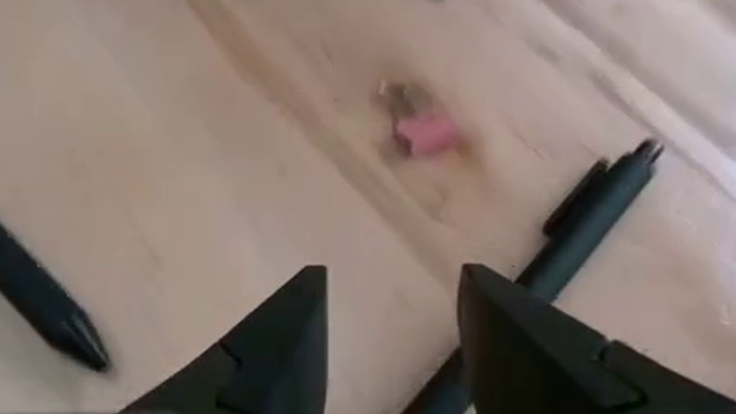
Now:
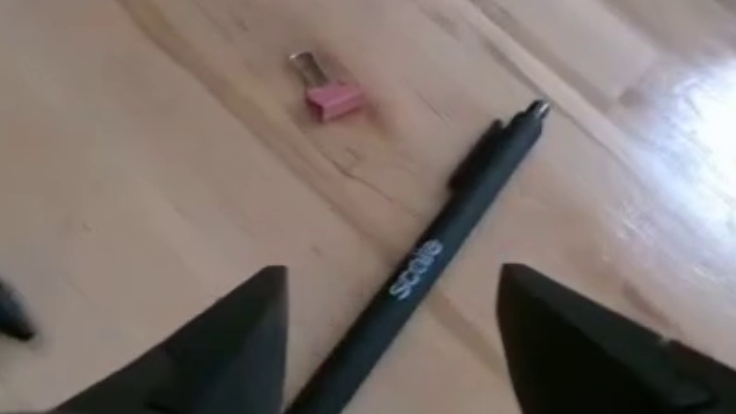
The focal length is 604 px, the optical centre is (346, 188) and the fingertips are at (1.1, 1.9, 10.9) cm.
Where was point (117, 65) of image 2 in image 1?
[206, 96]
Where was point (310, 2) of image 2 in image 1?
[403, 32]
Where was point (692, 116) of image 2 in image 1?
out of view
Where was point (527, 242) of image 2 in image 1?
[633, 297]
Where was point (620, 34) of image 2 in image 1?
out of view
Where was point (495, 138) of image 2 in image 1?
[598, 181]
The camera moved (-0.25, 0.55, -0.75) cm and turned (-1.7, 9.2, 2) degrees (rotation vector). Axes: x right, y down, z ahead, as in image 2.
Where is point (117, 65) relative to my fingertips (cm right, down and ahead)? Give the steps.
Same point in image 1: (206, 96)
Lens distortion: small, but the parallax is too slight for a reliable depth
Depth: about 16.8 cm
Right of the camera = (x - centre x) * depth / focal length = (117 - 346) * 16.8 / 604 = -6.4 cm
Down from the camera = (y - centre y) * depth / focal length = (65 - 188) * 16.8 / 604 = -3.4 cm
Offset = (right, down, depth) - fingertips = (-6.4, -3.4, 16.8) - (1.1, 1.9, 10.9) = (-7.5, -5.3, 5.9) cm
Would the fingertips close on that exact spot? no
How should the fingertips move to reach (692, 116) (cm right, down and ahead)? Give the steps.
Same point in image 1: out of view, so can't triangulate
Depth: about 20.2 cm
Right of the camera = (x - centre x) * depth / focal length = (692 - 346) * 20.2 / 604 = 11.6 cm
Down from the camera = (y - centre y) * depth / focal length = (116 - 188) * 20.2 / 604 = -2.4 cm
Offset = (right, down, depth) - fingertips = (11.6, -2.4, 20.2) - (1.1, 1.9, 10.9) = (10.5, -4.3, 9.3) cm
Would the fingertips close on that exact spot? no
